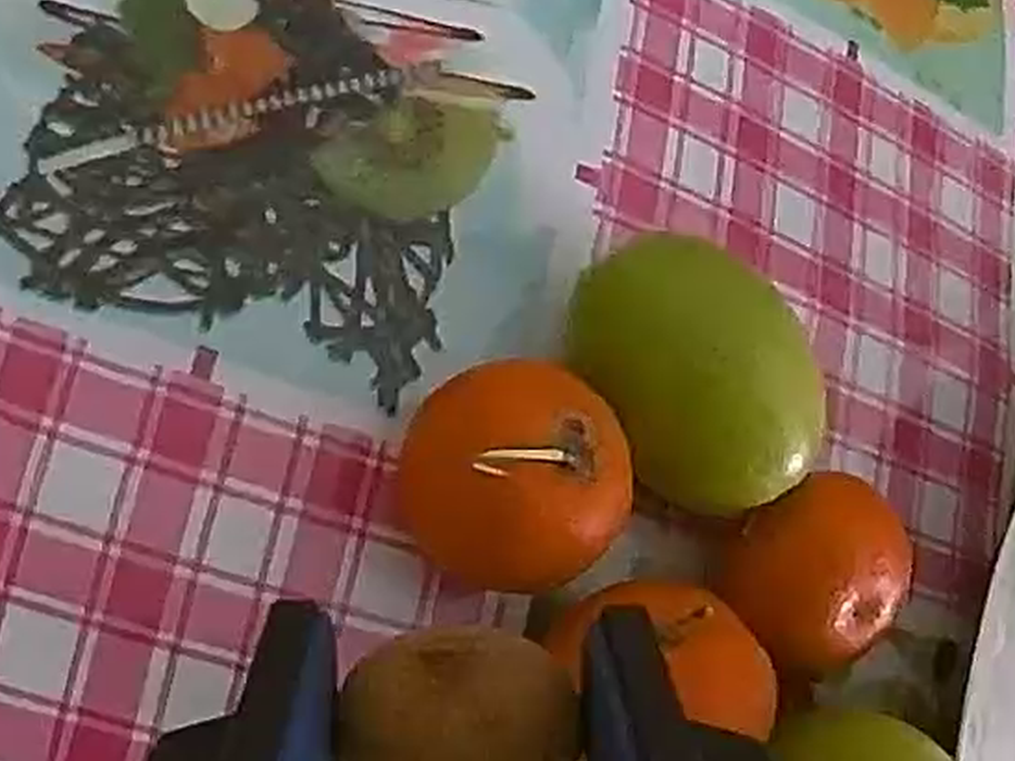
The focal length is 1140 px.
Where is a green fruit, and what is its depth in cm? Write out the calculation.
Position in the image: (686, 339)
Endpoints: (626, 244), (775, 496)
Apparent size = sqrt((775 - 626)^2 + (496 - 244)^2) = 293 px
Actual size ≈ 4.9 cm
Distance = focal length * actual size / apparent size = 1140 * 4.9 / 293 = 19.1 cm
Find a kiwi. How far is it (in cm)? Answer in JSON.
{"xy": [460, 724], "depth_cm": 10.7}
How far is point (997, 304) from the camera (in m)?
0.264
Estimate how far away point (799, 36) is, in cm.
25.6
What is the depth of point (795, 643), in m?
0.189
